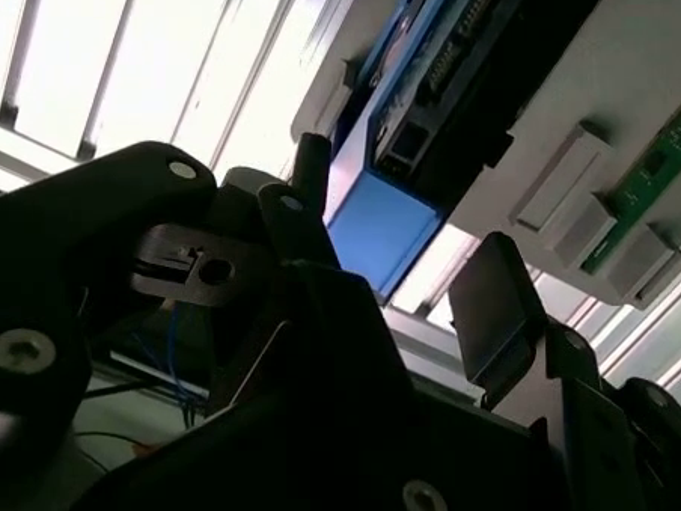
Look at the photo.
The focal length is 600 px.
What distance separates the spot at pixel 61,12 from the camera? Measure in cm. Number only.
26.8

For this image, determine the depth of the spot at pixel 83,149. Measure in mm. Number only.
302

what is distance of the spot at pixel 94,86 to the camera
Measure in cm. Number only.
28.5

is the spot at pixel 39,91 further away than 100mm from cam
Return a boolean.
true

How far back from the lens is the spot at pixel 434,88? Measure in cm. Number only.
12.6

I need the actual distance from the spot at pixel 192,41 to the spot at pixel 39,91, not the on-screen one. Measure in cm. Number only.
8.0

